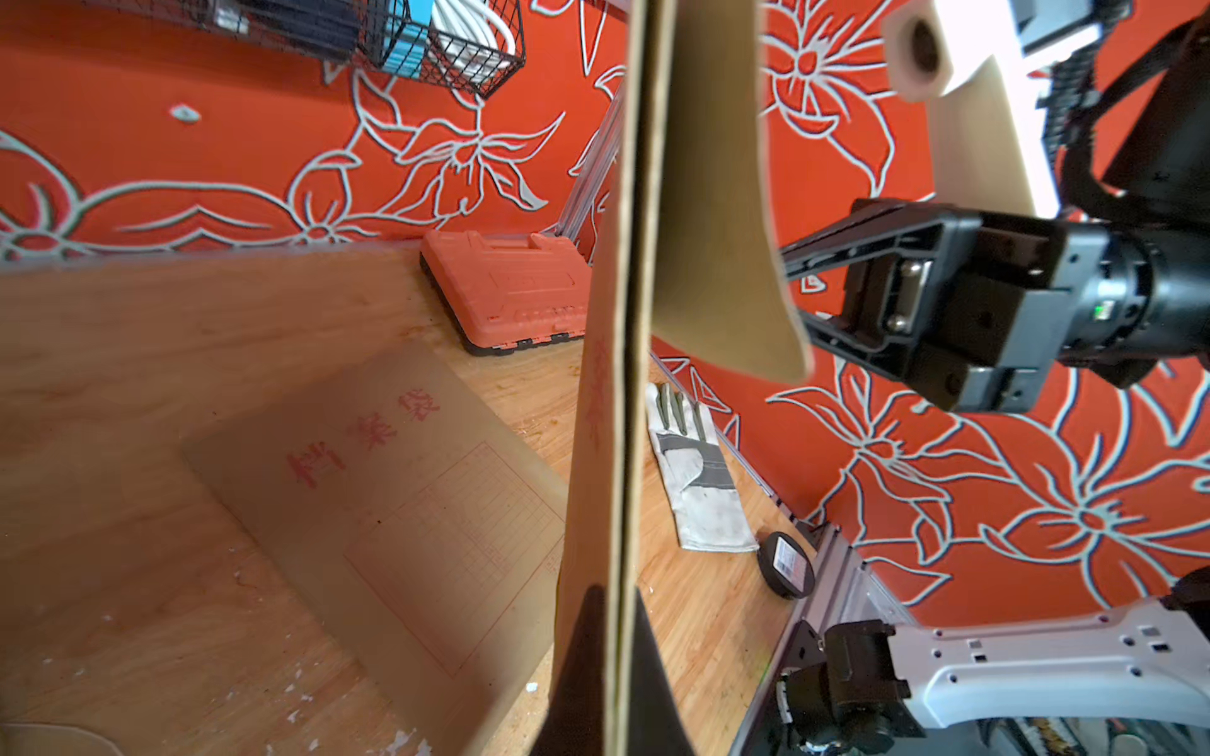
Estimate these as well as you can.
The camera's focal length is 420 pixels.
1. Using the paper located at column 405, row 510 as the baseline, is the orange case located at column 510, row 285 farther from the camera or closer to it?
farther
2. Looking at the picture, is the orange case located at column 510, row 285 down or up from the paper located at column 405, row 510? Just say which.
up
